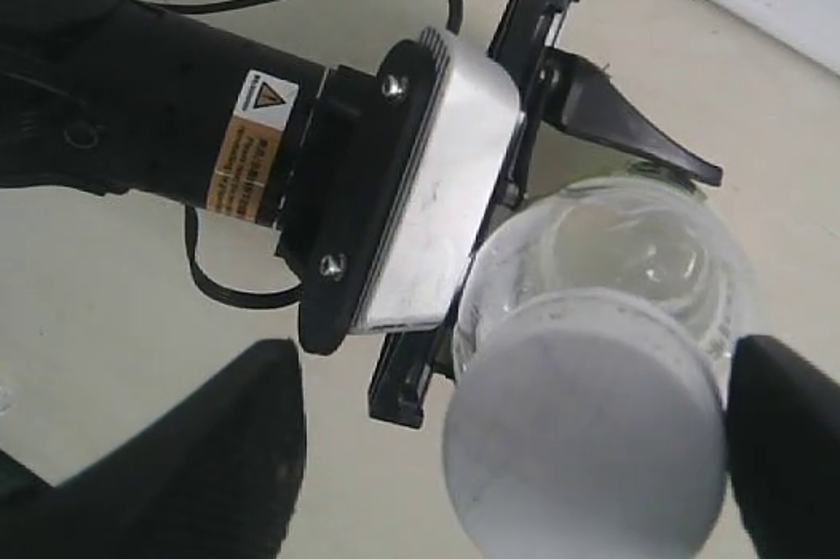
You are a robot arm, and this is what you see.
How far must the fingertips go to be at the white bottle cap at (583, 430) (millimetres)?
Approx. 18 millimetres
